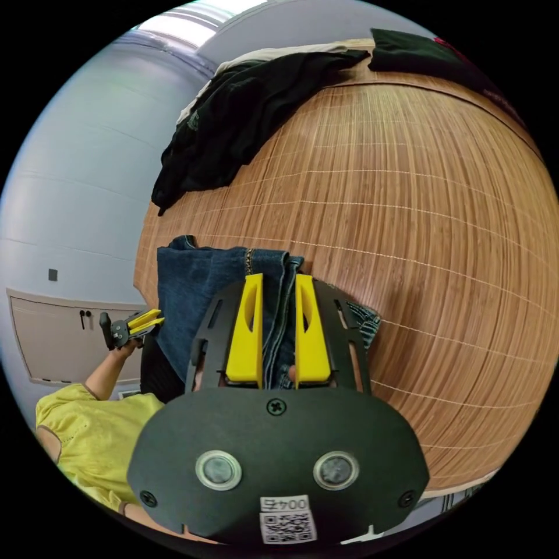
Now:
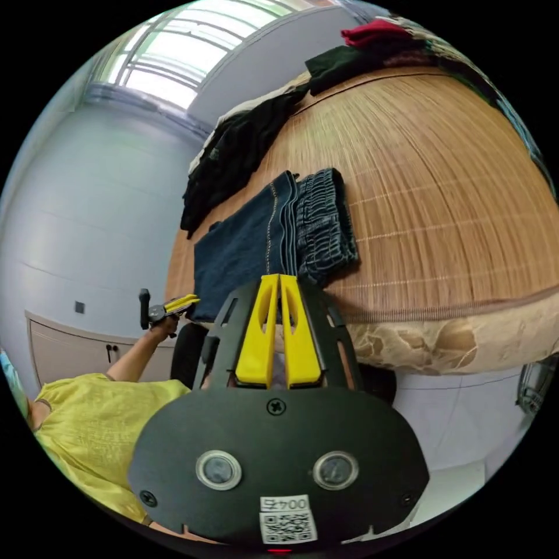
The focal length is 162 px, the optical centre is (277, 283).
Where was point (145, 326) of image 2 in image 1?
[111, 348]
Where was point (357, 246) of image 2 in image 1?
hidden
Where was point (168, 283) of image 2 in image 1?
[138, 258]
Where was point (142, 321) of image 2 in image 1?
[108, 344]
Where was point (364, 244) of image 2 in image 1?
hidden
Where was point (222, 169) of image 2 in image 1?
[201, 148]
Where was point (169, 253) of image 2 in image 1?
[145, 211]
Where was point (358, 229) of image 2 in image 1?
hidden
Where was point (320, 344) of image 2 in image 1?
on the gripper
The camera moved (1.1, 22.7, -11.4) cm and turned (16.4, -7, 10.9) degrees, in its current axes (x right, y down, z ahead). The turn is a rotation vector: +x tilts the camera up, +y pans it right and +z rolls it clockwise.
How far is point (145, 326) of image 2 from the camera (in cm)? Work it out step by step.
Match in image 1: (111, 348)
Lens distortion: too large to triangulate
Depth ≈ 39.0 cm
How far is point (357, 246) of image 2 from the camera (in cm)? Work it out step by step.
Match in image 1: hidden, so can't triangulate
Depth ≈ 20.2 cm
